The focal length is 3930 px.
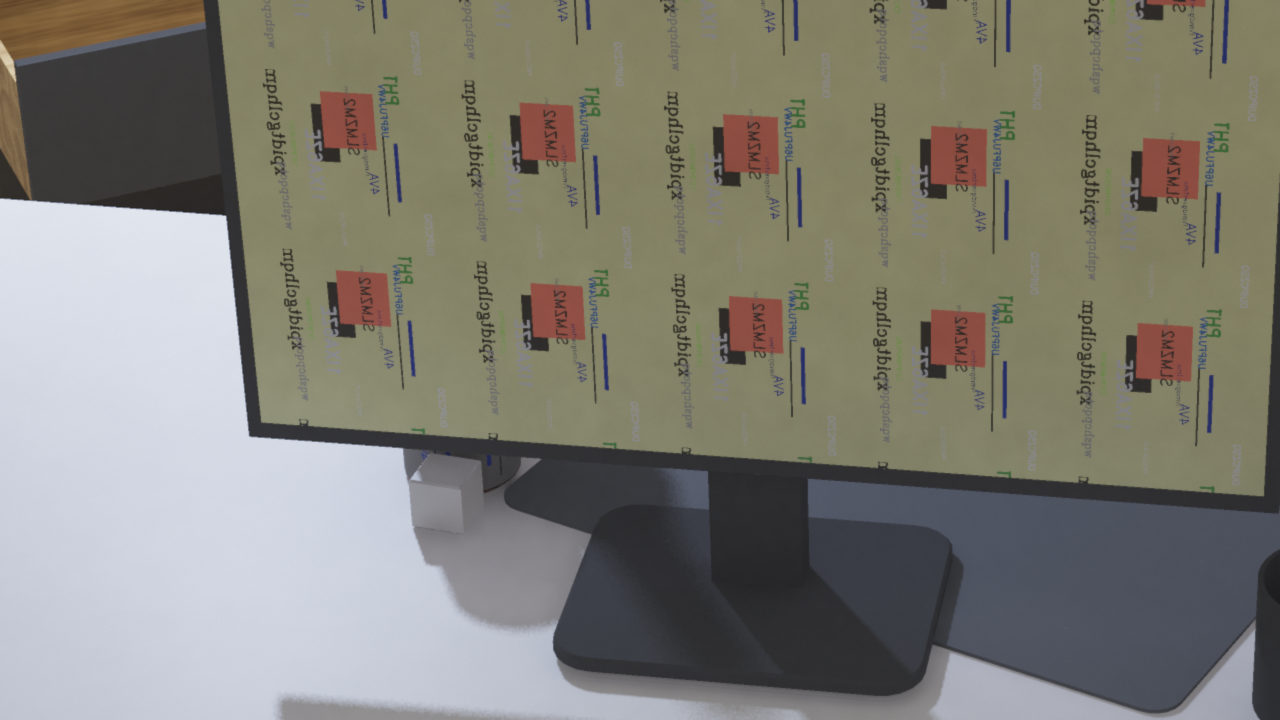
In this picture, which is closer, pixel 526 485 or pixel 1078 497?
pixel 1078 497

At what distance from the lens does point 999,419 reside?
223.6 centimetres

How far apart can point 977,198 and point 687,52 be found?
0.18 meters

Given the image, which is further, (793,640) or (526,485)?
(526,485)

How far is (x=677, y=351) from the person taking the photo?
2.26 m

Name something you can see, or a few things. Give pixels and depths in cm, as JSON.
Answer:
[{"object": "cube", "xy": [446, 493], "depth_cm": 240.9}]

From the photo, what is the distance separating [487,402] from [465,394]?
0.01 m

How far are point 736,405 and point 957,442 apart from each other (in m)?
0.13

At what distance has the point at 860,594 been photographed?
2326 millimetres

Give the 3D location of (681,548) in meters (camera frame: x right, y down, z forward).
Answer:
(0.025, 0.114, 2.376)

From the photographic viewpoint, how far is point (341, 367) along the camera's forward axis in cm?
230.8

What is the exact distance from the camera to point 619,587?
234.3 centimetres

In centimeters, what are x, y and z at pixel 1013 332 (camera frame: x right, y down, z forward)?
(21.0, -1.5, 220.5)

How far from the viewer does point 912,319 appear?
2.21 metres

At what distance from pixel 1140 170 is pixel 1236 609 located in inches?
12.47

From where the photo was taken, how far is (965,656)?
7.510ft

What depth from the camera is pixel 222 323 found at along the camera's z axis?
2.66 meters

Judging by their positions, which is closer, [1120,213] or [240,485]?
[1120,213]
